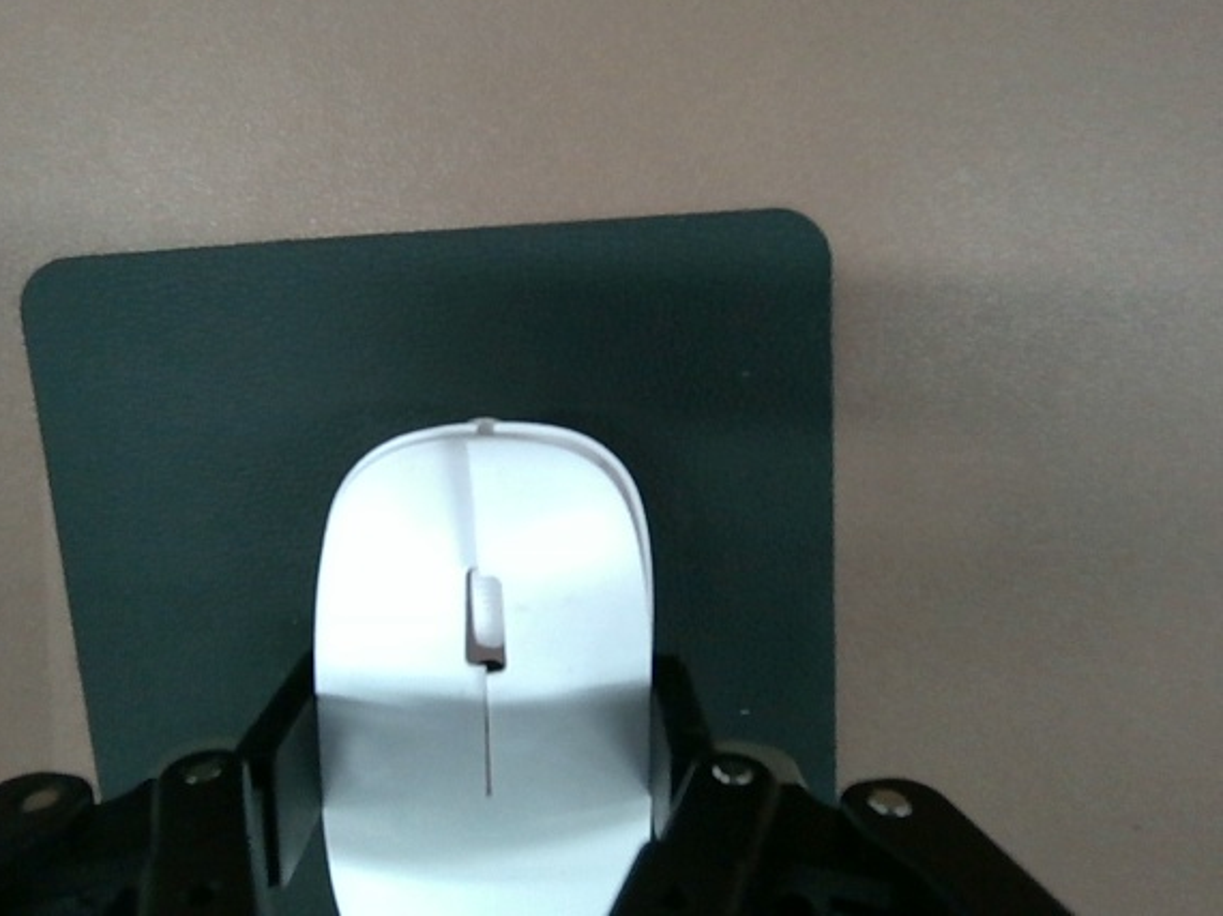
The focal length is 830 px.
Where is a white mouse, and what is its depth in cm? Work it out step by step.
Location: (481, 638)
Edge pixels: (316, 668), (651, 668)
Size in pixels = 651 - 316 = 335 px
Physical size: about 5.6 cm
Distance from the camera = focal length * physical size / size in pixels = 830 * 5.6 / 335 = 13.9 cm
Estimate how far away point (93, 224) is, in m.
0.165
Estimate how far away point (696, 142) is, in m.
0.165
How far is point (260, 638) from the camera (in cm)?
17.8
